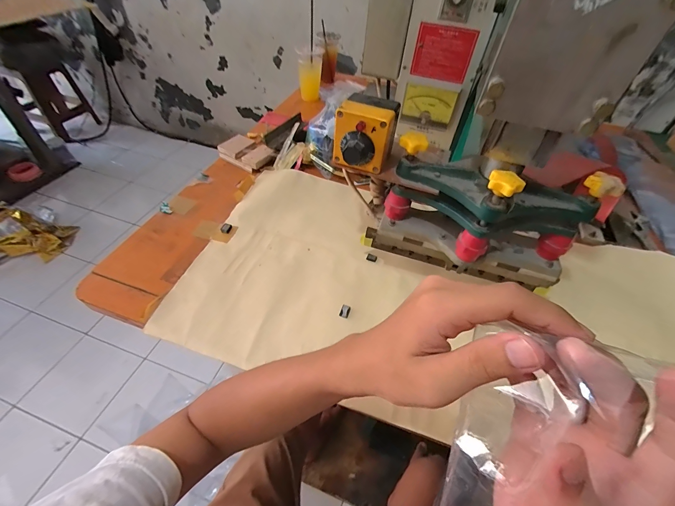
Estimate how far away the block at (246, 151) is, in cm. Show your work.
Endpoints: (223, 142), (268, 164)
True span ~ 12.3 cm
Apparent span = sqrt((268 - 223)**2 + (164 - 142)**2) = 50 px
Focal length ~ 310 px
Distance from the camera = focal length * true span / apparent span = 310 * 12.3 / 50 = 76.3 cm
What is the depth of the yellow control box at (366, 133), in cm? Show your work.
Endpoints: (371, 96), (354, 170)
True span ~ 10.2 cm
Apparent span = sqrt((371 - 354)**2 + (170 - 96)**2) = 76 px
Distance from the camera = focal length * true span / apparent span = 310 * 10.2 / 76 = 41.6 cm
